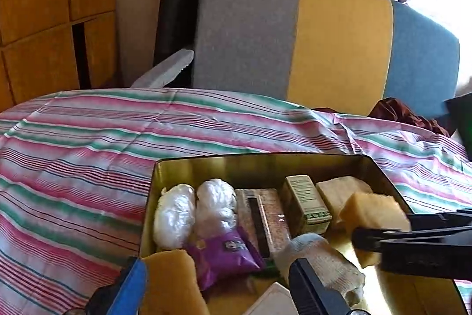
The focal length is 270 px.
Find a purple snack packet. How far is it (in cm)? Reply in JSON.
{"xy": [229, 253], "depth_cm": 23.0}
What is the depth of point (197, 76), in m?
1.00
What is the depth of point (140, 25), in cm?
116.6
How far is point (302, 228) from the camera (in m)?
0.27
